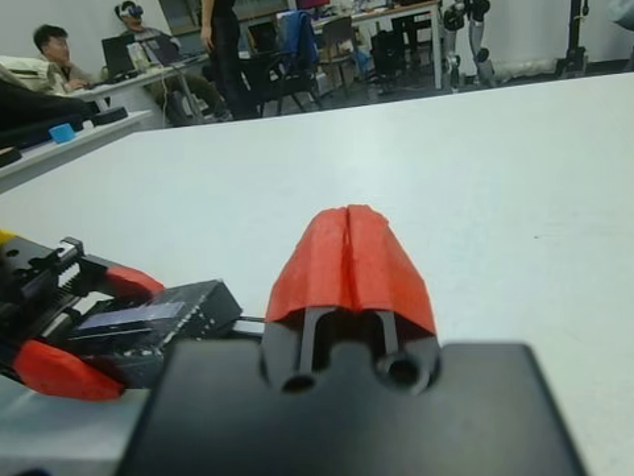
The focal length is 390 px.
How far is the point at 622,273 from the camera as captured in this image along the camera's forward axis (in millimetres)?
208

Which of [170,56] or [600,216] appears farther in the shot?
[170,56]

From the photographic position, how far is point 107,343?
8.11 inches

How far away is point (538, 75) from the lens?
287.2cm

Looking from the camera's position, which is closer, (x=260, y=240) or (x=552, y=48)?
(x=260, y=240)

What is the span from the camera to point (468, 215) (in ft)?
1.013

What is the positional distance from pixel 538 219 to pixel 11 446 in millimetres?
350

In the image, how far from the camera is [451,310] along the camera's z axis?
0.215 metres

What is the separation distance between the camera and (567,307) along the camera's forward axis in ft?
0.643

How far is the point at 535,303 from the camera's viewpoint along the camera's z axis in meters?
0.204

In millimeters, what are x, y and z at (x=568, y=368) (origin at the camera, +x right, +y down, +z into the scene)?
(111, 58, 164)

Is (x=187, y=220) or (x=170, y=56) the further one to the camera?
(x=170, y=56)

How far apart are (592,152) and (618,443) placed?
0.327 metres

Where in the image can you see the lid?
(169, 311)

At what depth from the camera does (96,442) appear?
0.194 metres

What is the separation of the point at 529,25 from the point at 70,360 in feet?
11.313

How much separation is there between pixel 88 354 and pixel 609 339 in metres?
0.257

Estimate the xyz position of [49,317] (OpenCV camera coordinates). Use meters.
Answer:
(-0.150, 0.045, 0.230)
